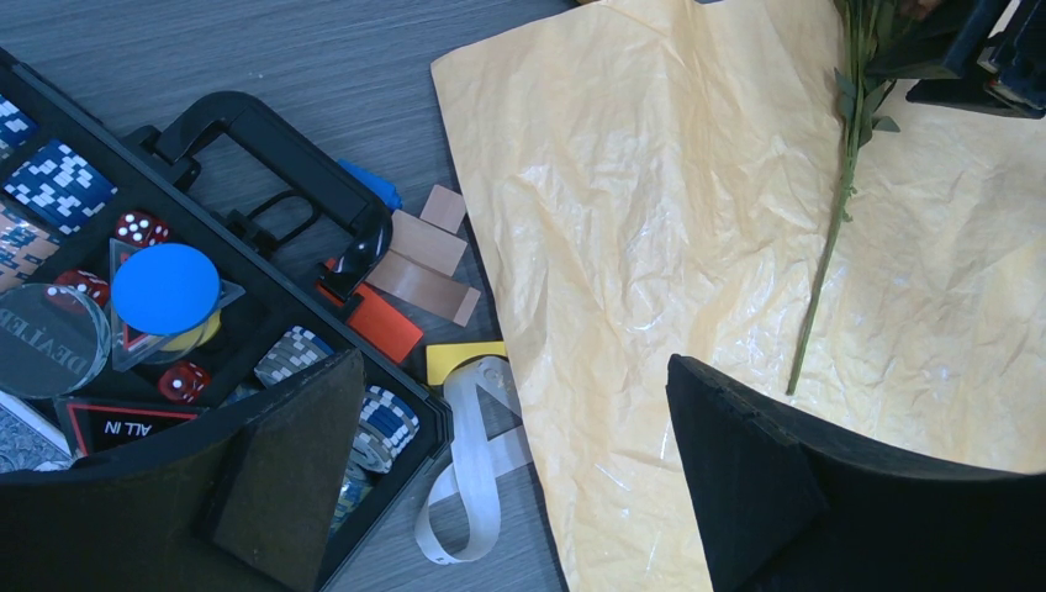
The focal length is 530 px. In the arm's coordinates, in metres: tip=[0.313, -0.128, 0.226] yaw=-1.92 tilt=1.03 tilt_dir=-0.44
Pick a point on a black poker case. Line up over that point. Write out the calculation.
Black poker case: pixel (147, 163)
Going straight down, the gripper lands at: (472, 370)
Offset right in the picture ≈ -0.182 m
Offset up in the picture ≈ 0.111 m
Picture right, in the arm's axes = (cos(yaw), sin(yaw)) = (cos(-1.92), sin(-1.92)) = (-0.342, -0.940)
Picture up, in the arm's axes = (-sin(yaw), cos(yaw)) = (0.940, -0.342)
Move = offset right × picture right + offset up × picture up = -0.182 × (-0.342, -0.940) + 0.111 × (0.940, -0.342) = (0.167, 0.133) m
Target = tip + move = (0.313, -0.128) + (0.167, 0.133) = (0.480, 0.005) m
Distance to move = √(0.167² + 0.133²) = 0.213 m
Lined up to begin with (within 0.02 m)? 0.213 ≥ 0.02, so no
